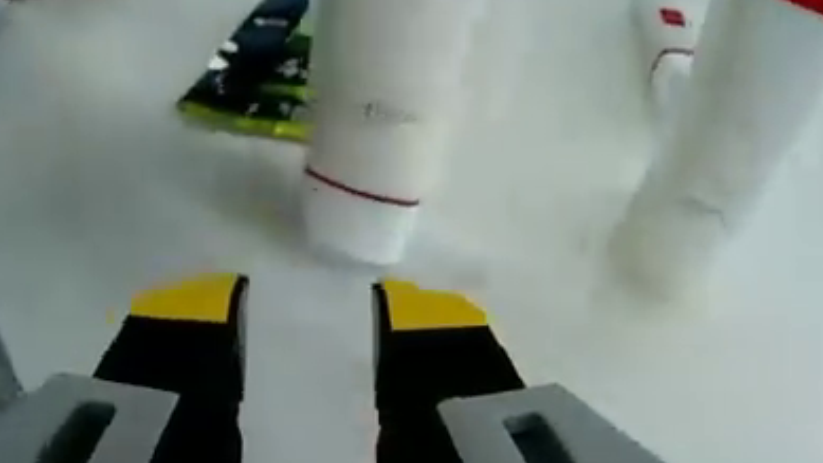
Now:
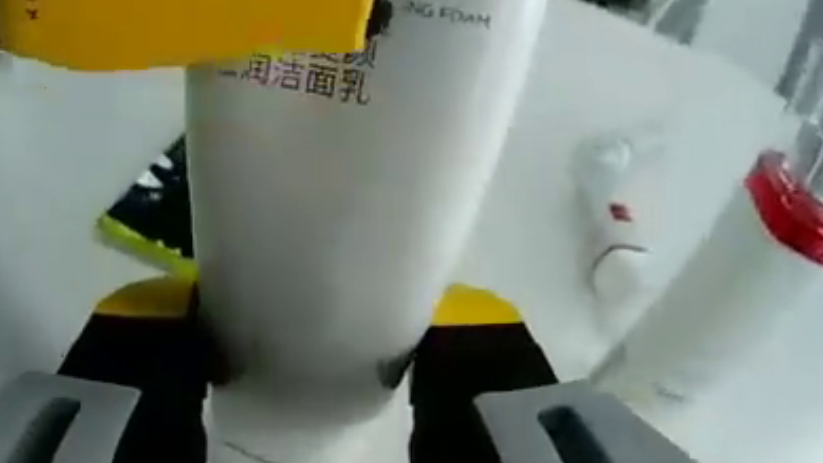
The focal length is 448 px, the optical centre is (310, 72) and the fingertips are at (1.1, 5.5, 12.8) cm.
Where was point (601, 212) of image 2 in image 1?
[653, 19]
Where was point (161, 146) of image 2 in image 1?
[226, 35]
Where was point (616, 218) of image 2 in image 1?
[668, 23]
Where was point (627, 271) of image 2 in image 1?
[680, 77]
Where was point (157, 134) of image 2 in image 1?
[225, 26]
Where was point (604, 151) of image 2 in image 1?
out of view
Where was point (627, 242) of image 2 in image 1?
[678, 45]
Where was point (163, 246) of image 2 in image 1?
[234, 114]
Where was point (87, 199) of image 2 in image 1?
[170, 93]
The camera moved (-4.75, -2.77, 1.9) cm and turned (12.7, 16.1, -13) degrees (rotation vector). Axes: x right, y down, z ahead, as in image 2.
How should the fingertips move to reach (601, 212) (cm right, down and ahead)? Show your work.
Match in image 1: (653, 19)
Lens distortion: large, but it has little effect on this depth
Corrected for the turn = (653, 19) rotated by (-12.7, -16.1, 13) degrees = (481, 174)
Disparity in x = 481 − 601 = -120 px
Pixels from centre = 481 − 310 = 171 px
Depth = (focal length × move right − pixels from centre × move ahead) ÷ disparity = (448 × (-4.75) − 171 × 1.9) ÷ (-120) = (-2128 − 324.9) ÷ (-120) = -2452.9 ÷ (-120) = 20.4 cm
Right of the camera ≈ 16.4 cm
Down from the camera ≈ 7.9 cm
Offset = (right, down, depth) − fingertips = (16.4, 7.9, 20.4) − (1.1, 5.5, 12.8) = (15.3, 2.4, 7.6) cm
Between the fingers? no
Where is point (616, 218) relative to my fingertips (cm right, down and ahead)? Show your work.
Match in image 1: (668, 23)
Lens distortion: large, but it has little effect on this depth
Corrected for the turn = (668, 23) rotated by (-12.7, -16.1, 13) degrees = (492, 180)
Disparity in x = 492 − 616 = -124 px
Pixels from centre = 492 − 310 = 182 px
Depth = (focal length × move right − pixels from centre × move ahead) ÷ disparity = (448 × (-4.75) − 182 × 1.9) ÷ (-124) = (-2128 − 345.8) ÷ (-124) = -2473.8 ÷ (-124) = 20.0 cm
Right of the camera ≈ 17.3 cm
Down from the camera ≈ 8.3 cm
Offset = (right, down, depth) − fingertips = (17.3, 8.3, 20.0) − (1.1, 5.5, 12.8) = (16.2, 2.8, 7.2) cm
Between the fingers? no
